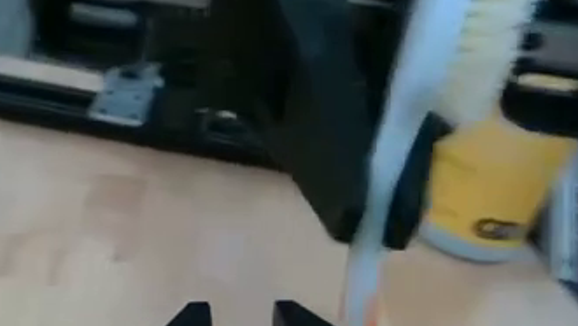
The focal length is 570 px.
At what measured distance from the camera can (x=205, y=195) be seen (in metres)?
0.503

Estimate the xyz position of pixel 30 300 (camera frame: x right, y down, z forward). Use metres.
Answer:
(-0.160, 0.085, 0.326)

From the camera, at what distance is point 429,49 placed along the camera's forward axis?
0.099 metres

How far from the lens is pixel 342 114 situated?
11.7 cm

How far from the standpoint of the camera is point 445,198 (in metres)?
0.522

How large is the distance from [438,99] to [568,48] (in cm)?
9.1

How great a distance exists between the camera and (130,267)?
384 millimetres

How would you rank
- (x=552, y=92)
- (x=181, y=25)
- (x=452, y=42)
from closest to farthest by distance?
(x=452, y=42) → (x=181, y=25) → (x=552, y=92)

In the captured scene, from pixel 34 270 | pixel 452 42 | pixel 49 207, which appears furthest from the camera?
pixel 49 207

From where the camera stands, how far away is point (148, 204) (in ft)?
1.521

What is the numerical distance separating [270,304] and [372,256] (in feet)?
0.973

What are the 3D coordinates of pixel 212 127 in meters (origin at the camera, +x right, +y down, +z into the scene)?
(-0.080, -0.037, 0.588)

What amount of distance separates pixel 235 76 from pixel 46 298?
0.242 meters

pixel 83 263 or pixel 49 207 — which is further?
pixel 49 207

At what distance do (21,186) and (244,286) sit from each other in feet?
0.652

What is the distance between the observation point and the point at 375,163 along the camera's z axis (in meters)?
0.108

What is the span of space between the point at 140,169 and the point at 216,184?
7.1 centimetres

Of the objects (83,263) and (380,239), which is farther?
(83,263)

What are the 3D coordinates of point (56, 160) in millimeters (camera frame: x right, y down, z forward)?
(-207, -3, 484)

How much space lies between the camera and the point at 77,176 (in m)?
0.472

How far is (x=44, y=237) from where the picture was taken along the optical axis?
1.263 ft

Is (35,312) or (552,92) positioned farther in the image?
(35,312)
